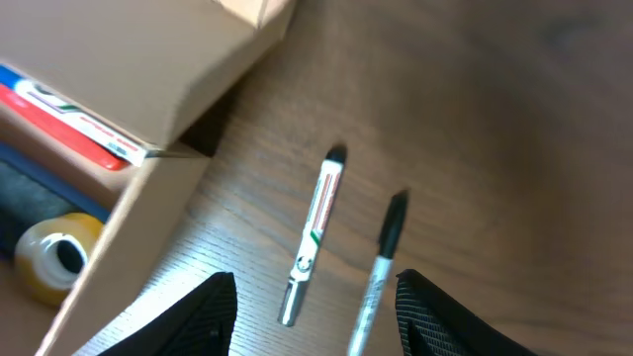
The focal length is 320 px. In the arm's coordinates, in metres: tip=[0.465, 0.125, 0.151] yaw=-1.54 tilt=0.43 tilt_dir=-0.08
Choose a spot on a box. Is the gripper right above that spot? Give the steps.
Box: at (139, 58)
Going straight down, the gripper lands at: (304, 221)
Offset right in the image ≈ -0.093 m
Offset up in the image ≈ 0.101 m
Image right, in the arm's axes = (cos(yaw), sin(yaw)) = (cos(-1.54), sin(-1.54)) = (0.031, -1.000)
Image up, in the arm's axes = (-sin(yaw), cos(yaw)) = (1.000, 0.031)
Move = offset right × image right + offset up × image up = -0.093 × (0.031, -1.000) + 0.101 × (1.000, 0.031) = (0.098, 0.096) m
New position = tip + move = (0.465, 0.125) + (0.098, 0.096) = (0.563, 0.221) m
Distance to move = √(0.098² + 0.096²) = 0.137 m
Lined up (within 0.02 m)? 0.137 ≥ 0.02, so no
